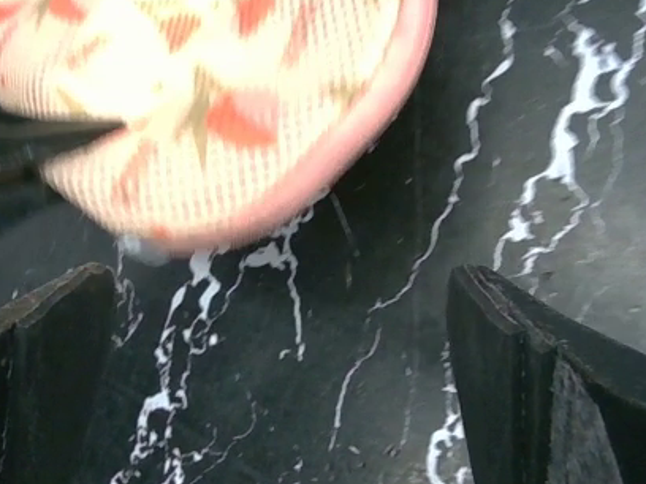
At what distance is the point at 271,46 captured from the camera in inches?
8.00

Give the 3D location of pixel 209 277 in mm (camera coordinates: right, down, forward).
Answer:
(-52, 16, 318)

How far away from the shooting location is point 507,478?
0.360 ft

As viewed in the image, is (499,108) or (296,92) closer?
(296,92)

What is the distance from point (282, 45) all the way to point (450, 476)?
176mm

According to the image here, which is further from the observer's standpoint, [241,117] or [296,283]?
[296,283]

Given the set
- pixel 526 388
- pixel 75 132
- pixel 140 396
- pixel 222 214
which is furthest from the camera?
pixel 140 396

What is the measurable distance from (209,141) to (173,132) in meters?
0.016

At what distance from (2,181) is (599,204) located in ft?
0.688

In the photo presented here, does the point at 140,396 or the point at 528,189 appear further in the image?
the point at 140,396

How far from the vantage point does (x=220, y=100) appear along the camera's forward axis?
20.6 centimetres

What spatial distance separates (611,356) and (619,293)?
17.9 cm

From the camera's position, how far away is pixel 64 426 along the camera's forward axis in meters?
0.118

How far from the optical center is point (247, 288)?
31.1 cm

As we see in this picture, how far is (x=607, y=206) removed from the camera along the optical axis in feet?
0.860

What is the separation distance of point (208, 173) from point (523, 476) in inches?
4.81

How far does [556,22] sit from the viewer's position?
0.276 meters

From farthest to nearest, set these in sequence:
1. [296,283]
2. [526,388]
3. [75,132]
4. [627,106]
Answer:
[296,283] > [627,106] > [75,132] > [526,388]

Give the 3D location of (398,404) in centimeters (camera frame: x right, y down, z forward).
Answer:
(3.0, 6.5, 28.2)

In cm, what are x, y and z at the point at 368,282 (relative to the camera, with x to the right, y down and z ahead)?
(1.9, 1.7, 29.2)

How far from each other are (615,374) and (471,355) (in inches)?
1.75

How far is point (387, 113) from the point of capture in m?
0.185

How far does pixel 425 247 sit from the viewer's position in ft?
0.935
